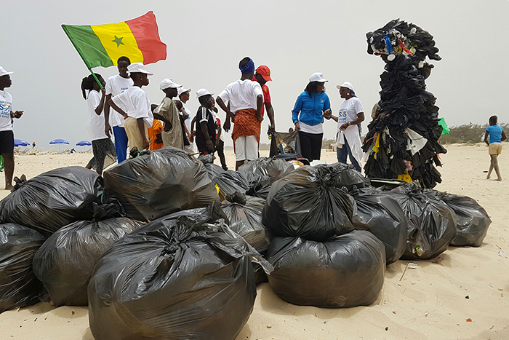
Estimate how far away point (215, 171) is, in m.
3.28
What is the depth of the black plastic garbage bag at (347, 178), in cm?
279.9
